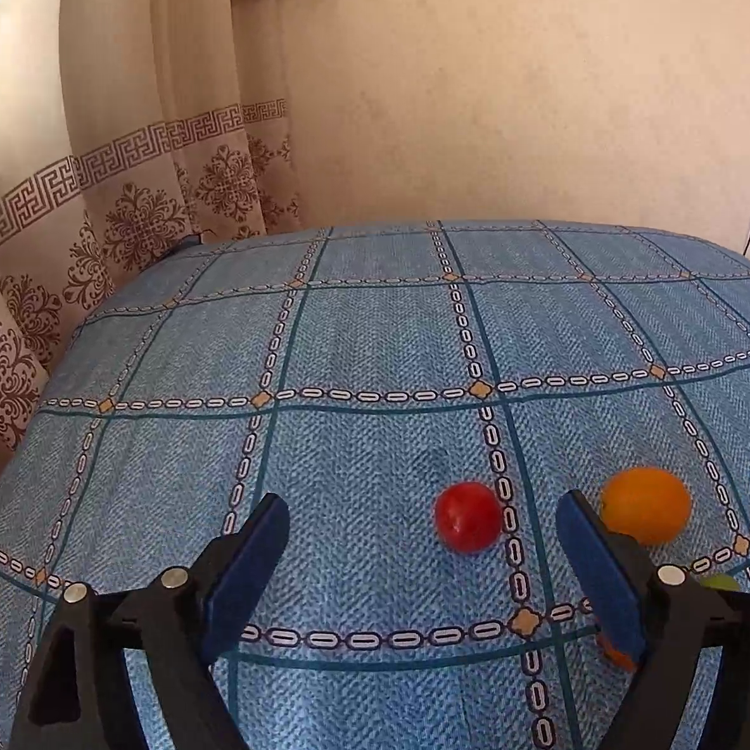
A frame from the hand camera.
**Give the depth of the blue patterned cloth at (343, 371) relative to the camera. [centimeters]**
About 22.9 cm.

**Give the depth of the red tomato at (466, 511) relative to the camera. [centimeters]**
About 14.7 cm.

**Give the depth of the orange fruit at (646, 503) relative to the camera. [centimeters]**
About 13.8 cm.

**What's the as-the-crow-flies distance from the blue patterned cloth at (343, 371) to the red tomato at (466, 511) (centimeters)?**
About 12.0 cm.

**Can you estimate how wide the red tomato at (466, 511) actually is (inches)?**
About 1.0 in.

